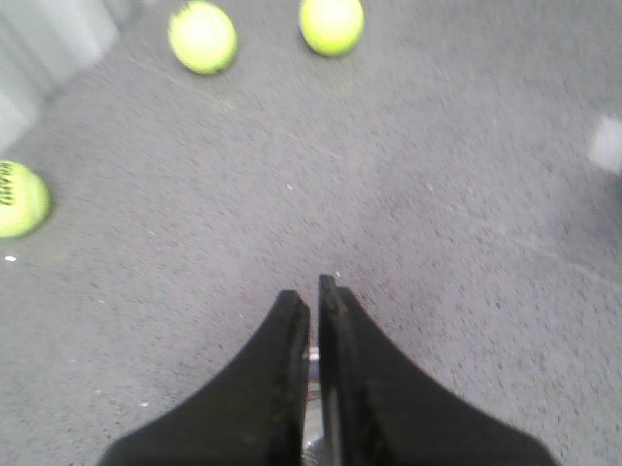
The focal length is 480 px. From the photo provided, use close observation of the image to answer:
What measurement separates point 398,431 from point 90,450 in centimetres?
37.7

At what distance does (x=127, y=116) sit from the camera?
51.4cm

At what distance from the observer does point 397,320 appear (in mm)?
384

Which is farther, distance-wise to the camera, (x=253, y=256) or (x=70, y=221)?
(x=70, y=221)

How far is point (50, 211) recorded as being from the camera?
46.5 cm

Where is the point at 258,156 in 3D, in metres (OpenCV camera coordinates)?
(-0.054, -0.055, 0.474)

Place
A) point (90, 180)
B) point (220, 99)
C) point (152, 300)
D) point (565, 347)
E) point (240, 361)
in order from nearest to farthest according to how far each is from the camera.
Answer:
point (240, 361)
point (565, 347)
point (152, 300)
point (90, 180)
point (220, 99)

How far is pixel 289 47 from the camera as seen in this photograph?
543mm

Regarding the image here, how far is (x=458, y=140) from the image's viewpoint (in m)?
0.463

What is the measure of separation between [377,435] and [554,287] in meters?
0.375

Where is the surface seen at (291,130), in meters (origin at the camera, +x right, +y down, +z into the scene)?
(-0.021, -0.083, 0.486)

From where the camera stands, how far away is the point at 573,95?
0.477 meters

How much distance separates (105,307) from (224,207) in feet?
0.439

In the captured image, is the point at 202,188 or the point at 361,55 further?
the point at 361,55

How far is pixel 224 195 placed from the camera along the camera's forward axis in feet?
1.496

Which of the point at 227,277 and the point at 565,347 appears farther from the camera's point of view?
the point at 227,277

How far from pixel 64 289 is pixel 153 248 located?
82 mm

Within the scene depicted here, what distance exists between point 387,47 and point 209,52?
194 millimetres

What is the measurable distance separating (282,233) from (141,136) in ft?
0.632

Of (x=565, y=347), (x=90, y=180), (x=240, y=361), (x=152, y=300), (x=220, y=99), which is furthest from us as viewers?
(x=220, y=99)

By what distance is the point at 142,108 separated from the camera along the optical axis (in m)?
0.517

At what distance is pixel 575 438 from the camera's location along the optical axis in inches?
13.20

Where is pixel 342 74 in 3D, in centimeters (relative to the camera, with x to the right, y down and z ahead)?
(3.3, -14.9, 51.7)
